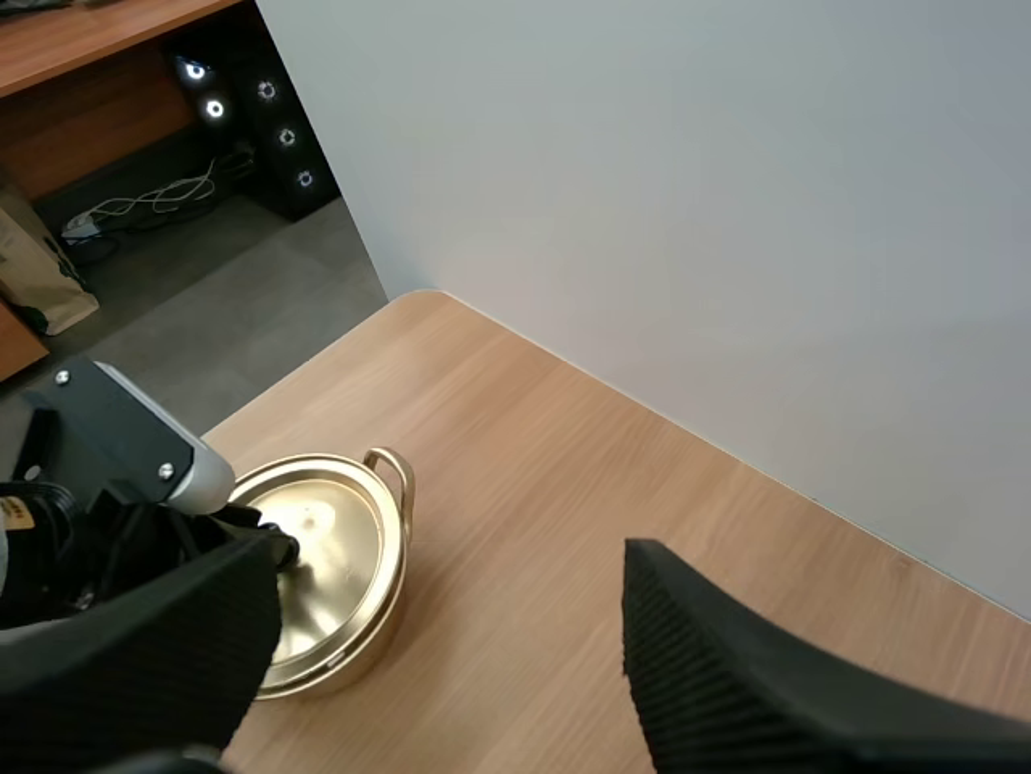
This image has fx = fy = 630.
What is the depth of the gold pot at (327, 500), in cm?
45.0
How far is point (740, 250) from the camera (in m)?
0.383
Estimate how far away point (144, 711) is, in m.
0.077
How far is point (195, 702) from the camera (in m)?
0.088
